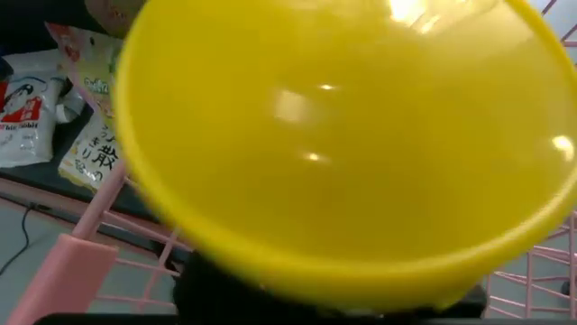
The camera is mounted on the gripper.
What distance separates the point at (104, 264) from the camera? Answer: 16.0 centimeters.
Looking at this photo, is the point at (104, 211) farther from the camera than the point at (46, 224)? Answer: No.
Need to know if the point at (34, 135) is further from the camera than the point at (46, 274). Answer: Yes.
